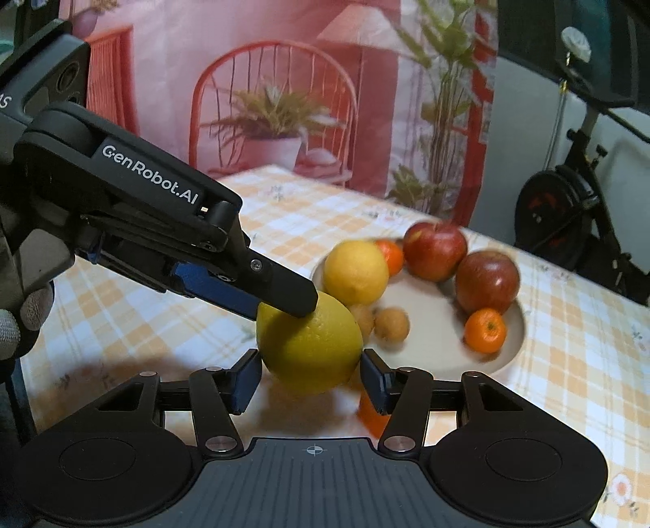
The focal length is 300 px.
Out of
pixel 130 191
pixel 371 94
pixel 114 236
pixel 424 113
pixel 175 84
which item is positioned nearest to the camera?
pixel 130 191

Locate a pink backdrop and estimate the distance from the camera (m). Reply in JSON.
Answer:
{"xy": [284, 102], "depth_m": 0.622}

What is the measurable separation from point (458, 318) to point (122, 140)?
0.271m

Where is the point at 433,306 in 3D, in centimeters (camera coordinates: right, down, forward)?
(11.3, 2.0, 26.6)

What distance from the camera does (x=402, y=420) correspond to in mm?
67

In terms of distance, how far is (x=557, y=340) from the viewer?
226mm

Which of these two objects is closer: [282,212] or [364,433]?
[364,433]

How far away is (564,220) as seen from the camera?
883 mm

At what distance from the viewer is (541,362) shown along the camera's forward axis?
20.7cm

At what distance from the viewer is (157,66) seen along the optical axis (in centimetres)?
47.4

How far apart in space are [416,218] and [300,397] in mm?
357

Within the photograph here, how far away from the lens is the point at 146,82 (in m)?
0.487

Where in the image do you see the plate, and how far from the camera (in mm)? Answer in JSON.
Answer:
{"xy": [431, 345], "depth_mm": 227}

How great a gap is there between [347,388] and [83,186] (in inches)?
7.48

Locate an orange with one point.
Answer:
(372,416)

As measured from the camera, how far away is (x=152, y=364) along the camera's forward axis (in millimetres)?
208

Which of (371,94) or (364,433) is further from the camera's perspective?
(371,94)

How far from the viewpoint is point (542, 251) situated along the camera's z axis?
105.7cm

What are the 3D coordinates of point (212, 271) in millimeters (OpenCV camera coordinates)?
(-39, -5, 114)

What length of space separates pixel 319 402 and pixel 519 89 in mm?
1606
